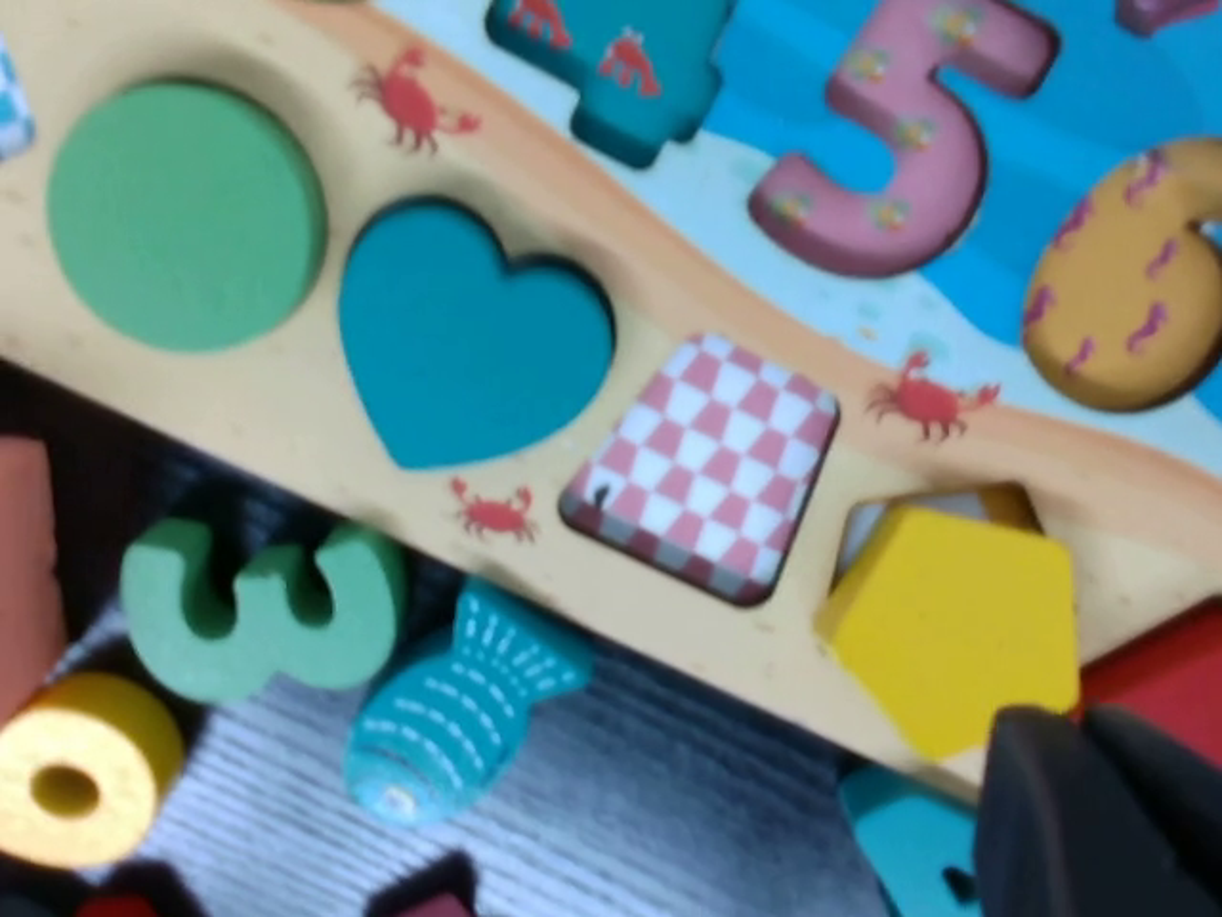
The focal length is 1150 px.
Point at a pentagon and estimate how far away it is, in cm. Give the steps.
Position in the image: (953, 621)
Edge pixels: (875, 699), (1058, 543)
Size in the image = √((1058 - 875)² + (699 - 543)²) = 240 px
Physical size ≈ 3.2 cm
Depth = focal length · physical size / size in the image = 1150 · 3.2 / 240 = 15.3 cm
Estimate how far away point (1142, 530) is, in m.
0.17
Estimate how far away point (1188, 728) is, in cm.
16.6
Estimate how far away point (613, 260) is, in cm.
15.5
